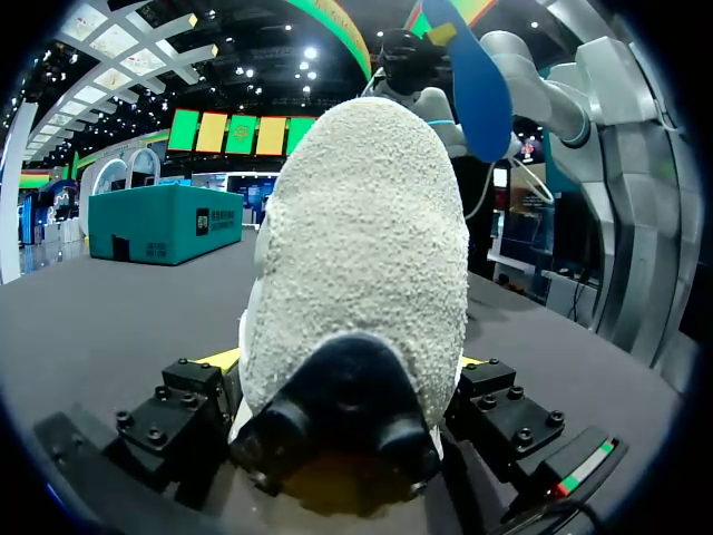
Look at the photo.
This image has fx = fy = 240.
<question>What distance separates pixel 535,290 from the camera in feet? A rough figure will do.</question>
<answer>6 feet.</answer>
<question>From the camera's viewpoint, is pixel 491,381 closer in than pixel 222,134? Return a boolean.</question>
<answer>True</answer>
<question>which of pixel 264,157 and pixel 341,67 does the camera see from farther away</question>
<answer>Pixel 264,157.</answer>
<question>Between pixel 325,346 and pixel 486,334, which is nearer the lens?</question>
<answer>Pixel 325,346.</answer>
